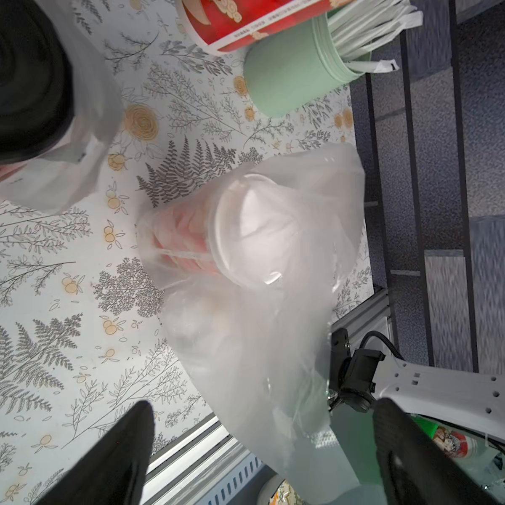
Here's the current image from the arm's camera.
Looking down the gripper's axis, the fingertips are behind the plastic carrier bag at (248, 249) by 0.117 metres.
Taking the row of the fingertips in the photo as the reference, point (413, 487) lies below it.
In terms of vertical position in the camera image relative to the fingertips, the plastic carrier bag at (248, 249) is further up.
